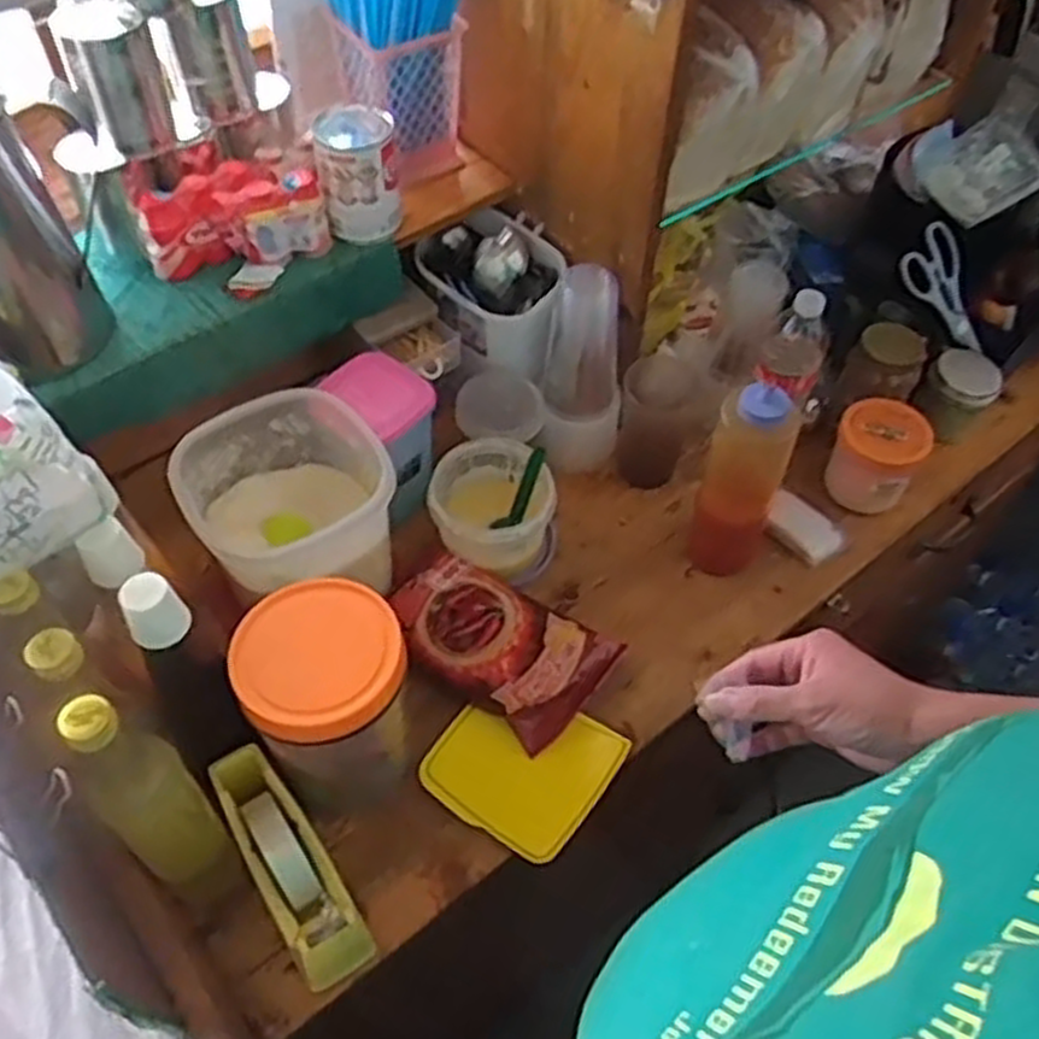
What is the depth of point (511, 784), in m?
0.808
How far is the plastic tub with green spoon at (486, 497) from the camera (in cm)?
92.5
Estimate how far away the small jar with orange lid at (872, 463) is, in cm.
98.2
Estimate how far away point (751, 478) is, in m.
0.843
